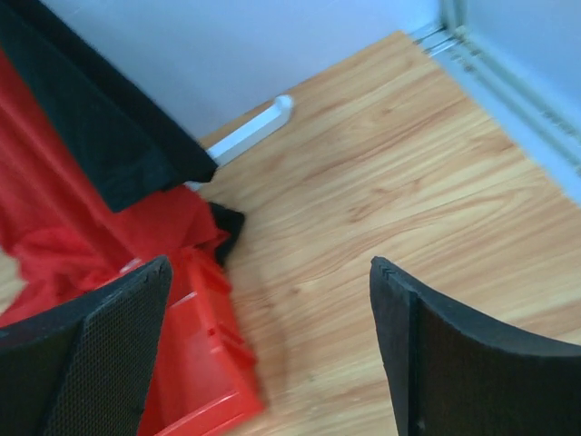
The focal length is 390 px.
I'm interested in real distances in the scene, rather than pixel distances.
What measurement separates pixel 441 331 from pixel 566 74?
450 millimetres

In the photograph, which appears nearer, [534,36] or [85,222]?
[85,222]

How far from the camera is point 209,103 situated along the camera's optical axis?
0.593 m

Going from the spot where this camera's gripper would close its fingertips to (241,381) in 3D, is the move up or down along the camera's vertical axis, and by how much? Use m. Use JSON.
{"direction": "down", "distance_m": 0.112}

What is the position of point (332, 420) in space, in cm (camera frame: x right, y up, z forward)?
(3.4, -16.3, 31.5)

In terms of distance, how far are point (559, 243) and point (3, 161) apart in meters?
0.562

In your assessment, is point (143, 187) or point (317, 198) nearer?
point (143, 187)

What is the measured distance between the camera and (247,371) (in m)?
0.337

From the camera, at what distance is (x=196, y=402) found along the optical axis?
36.9cm

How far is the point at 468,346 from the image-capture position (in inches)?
2.75

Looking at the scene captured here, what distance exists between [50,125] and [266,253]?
0.815 ft

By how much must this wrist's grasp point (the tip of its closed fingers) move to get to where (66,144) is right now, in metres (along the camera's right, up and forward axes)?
(-0.129, 0.063, 0.086)

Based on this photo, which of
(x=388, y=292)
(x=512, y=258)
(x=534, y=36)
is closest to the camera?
(x=388, y=292)

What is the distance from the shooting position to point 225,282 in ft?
1.357

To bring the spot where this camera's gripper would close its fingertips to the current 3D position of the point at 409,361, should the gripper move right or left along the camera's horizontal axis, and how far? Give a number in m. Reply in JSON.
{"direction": "right", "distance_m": 0.038}

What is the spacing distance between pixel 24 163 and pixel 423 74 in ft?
1.461

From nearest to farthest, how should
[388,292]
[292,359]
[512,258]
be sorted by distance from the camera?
[388,292]
[512,258]
[292,359]

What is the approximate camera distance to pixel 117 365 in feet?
0.329

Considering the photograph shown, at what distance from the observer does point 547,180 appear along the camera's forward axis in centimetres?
35.2

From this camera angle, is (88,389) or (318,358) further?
(318,358)

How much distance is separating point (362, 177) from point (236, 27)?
10.74 inches

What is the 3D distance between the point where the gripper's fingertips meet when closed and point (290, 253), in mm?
275

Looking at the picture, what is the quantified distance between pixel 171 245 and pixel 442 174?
0.275 m

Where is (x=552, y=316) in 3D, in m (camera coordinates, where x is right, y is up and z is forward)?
(0.197, -0.074, 0.293)

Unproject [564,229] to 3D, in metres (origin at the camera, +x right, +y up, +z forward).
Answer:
(0.228, -0.009, 0.324)

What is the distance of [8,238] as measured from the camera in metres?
0.550

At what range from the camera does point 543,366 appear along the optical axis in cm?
5.0
